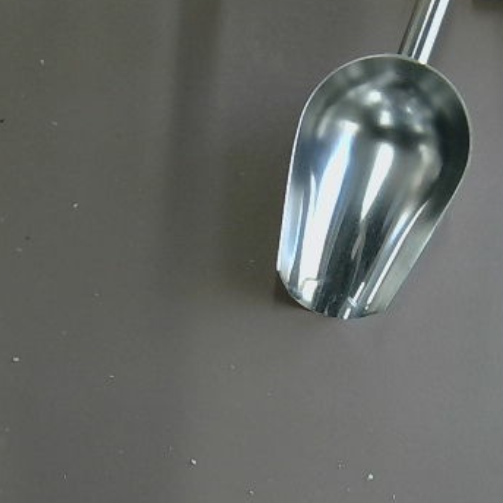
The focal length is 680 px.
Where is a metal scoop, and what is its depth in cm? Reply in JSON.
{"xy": [372, 184], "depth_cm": 39.0}
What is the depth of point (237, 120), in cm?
41.4
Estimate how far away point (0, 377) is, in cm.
38.9
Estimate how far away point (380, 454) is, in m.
0.397
